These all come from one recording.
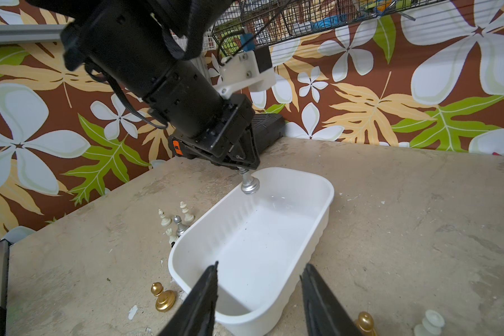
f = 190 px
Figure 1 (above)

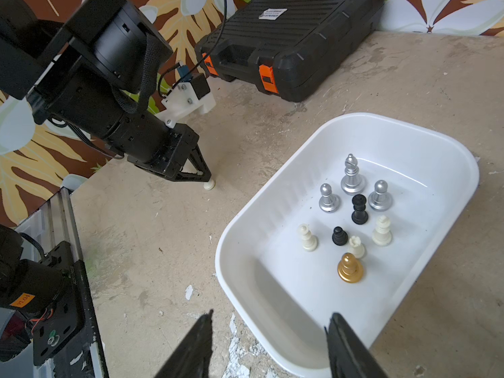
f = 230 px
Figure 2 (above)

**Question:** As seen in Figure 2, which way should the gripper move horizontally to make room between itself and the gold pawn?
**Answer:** left

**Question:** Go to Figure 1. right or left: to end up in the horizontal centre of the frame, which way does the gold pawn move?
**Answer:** right

